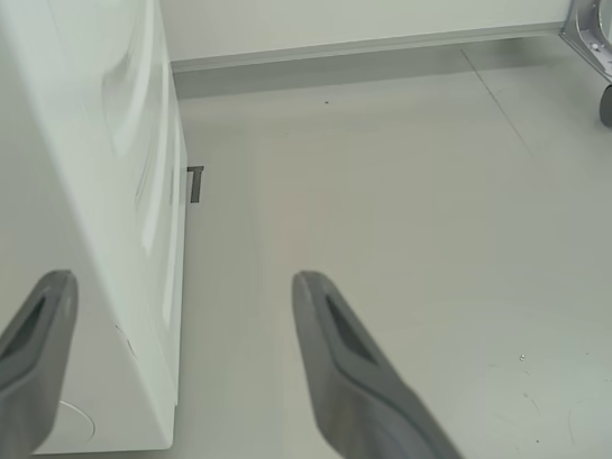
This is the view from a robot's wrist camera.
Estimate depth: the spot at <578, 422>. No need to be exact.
50cm
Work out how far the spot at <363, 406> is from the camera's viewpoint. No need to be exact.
8cm
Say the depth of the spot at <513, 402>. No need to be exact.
51cm
